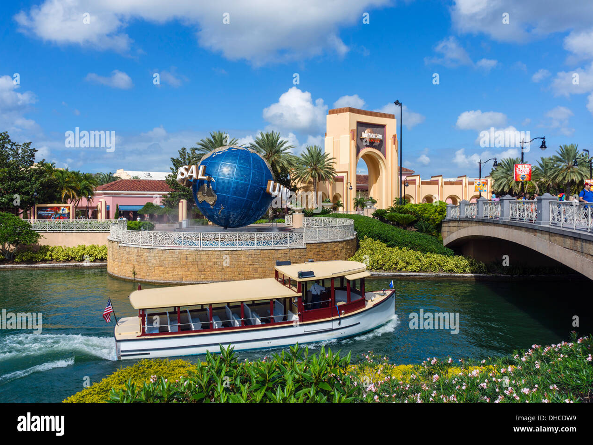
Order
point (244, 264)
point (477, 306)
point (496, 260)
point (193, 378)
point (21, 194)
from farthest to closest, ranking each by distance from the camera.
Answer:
point (21, 194)
point (496, 260)
point (244, 264)
point (477, 306)
point (193, 378)

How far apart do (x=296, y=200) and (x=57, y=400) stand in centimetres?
4115

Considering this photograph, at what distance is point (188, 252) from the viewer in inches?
951

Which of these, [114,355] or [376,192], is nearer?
[114,355]

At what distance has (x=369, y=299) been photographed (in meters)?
17.5

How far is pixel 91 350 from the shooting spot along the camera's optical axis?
45.2 feet

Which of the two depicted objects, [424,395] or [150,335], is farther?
[150,335]

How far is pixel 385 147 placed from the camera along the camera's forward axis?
56554 millimetres

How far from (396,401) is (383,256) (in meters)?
22.5

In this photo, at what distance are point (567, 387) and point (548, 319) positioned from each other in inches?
465

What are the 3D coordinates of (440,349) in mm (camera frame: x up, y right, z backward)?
(-4769, 5416, -14317)

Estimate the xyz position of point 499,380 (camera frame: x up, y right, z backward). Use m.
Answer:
(-3.36, 4.32, -8.11)

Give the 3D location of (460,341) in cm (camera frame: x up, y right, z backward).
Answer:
(-475, 654, -1527)

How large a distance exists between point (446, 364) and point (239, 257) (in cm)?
1585

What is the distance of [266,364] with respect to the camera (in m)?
6.80

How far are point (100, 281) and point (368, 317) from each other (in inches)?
745

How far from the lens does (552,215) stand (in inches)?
598

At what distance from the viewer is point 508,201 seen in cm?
1977

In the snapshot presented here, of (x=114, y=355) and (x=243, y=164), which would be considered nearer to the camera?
(x=114, y=355)

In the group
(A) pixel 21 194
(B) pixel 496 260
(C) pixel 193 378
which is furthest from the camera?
(A) pixel 21 194

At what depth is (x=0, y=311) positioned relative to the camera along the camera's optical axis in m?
18.5

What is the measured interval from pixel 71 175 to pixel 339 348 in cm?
4475

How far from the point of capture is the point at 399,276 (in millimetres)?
27512
